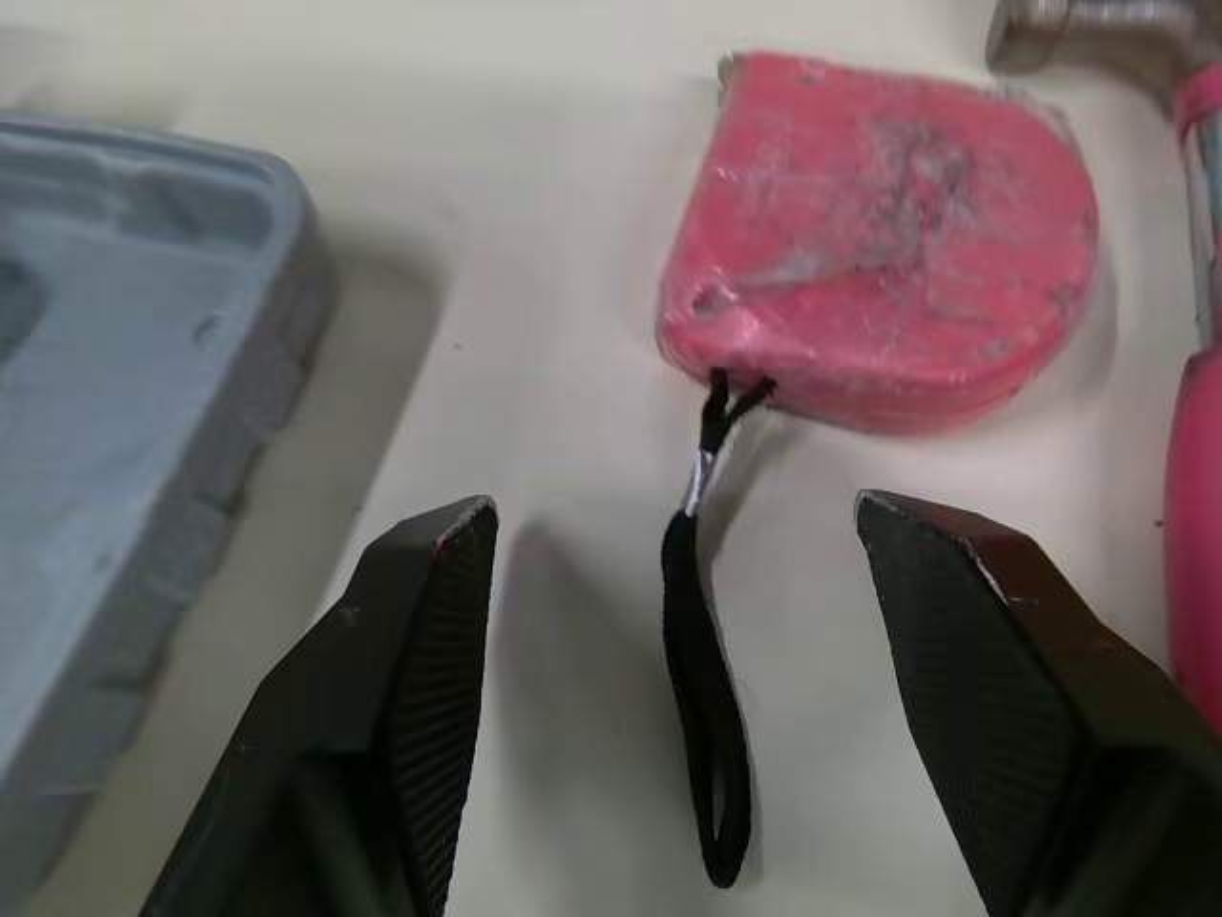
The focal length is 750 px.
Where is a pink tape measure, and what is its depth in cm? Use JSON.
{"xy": [883, 230], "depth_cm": 11.4}
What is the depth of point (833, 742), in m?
0.094
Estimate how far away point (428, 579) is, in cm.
7.6
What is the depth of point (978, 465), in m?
0.108
